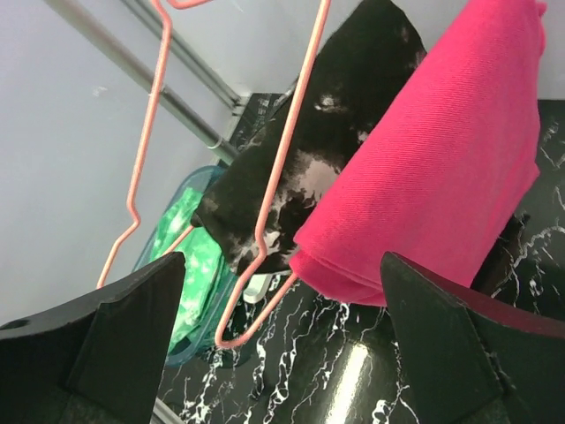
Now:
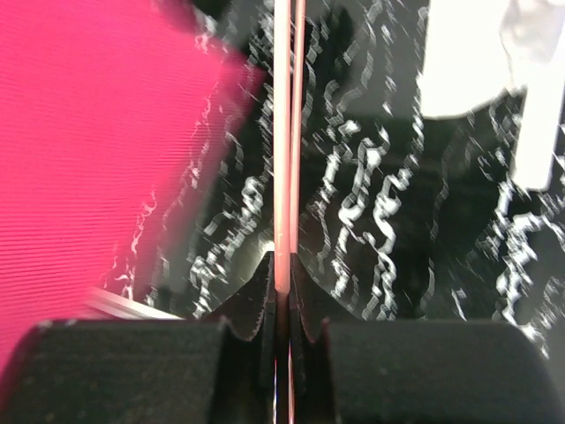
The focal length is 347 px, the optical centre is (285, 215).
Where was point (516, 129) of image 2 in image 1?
out of view
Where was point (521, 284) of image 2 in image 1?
out of view
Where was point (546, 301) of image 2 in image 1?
out of view
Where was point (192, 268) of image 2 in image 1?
out of view
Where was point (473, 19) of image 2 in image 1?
out of view
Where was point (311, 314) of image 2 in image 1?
on the gripper
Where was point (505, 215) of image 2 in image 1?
out of view
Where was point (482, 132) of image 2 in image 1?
out of view
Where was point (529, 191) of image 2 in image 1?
out of view
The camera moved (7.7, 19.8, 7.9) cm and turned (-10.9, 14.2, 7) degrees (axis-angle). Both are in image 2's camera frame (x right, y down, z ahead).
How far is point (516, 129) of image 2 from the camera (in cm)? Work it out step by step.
Match in image 1: out of view, so can't triangulate
Depth: about 36.6 cm
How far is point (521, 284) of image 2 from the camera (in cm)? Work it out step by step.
Match in image 1: out of view, so can't triangulate
Depth: about 34.4 cm
